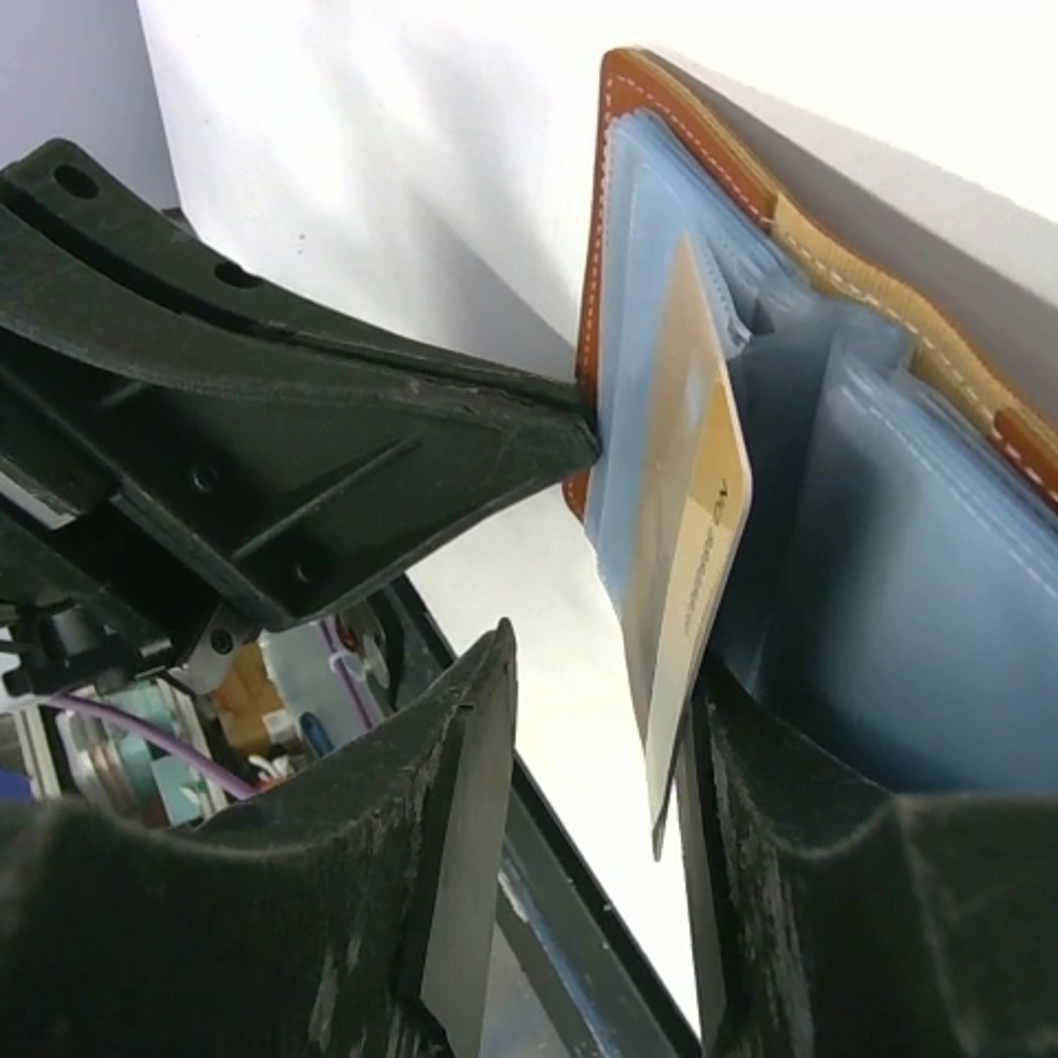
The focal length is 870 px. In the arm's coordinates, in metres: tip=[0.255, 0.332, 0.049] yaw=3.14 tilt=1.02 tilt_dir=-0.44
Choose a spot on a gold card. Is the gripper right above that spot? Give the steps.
Gold card: pixel (697, 483)
Going straight down, the gripper lands at: (637, 629)
Offset right in the image ≈ 0.022 m
Offset up in the image ≈ 0.039 m
Image right, in the arm's axes = (cos(yaw), sin(yaw)) = (cos(3.14), sin(3.14)) = (-1.000, 0.002)
Image up, in the arm's axes = (-sin(yaw), cos(yaw)) = (-0.002, -1.000)
Move = offset right × image right + offset up × image up = 0.022 × (-1.000, 0.002) + 0.039 × (-0.002, -1.000) = (-0.022, -0.039) m
Target = tip + move = (0.255, 0.332) + (-0.022, -0.039) = (0.233, 0.293) m
Length of the move = √((-0.022)² + (-0.039)²) = 0.045 m
Lined up (within 0.02 m)? 0.045 ≥ 0.02, so no
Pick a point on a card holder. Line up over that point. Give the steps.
Card holder: pixel (962, 649)
Going straight down, the gripper lands at: (637, 629)
Offset right in the image ≈ 0.058 m
Offset up in the image ≈ 0.028 m, ignoring height (the point only appears below the landing spot because of the viewpoint)
Image right, in the arm's axes = (cos(yaw), sin(yaw)) = (cos(3.14), sin(3.14)) = (-1.000, 0.002)
Image up, in the arm's axes = (-sin(yaw), cos(yaw)) = (-0.002, -1.000)
Move = offset right × image right + offset up × image up = 0.058 × (-1.000, 0.002) + 0.028 × (-0.002, -1.000) = (-0.058, -0.028) m
Target = tip + move = (0.255, 0.332) + (-0.058, -0.028) = (0.197, 0.304) m
Length of the move = √((-0.058)² + (-0.028)²) = 0.064 m
Lined up before moving (within 0.02 m)? 0.064 ≥ 0.02, so no
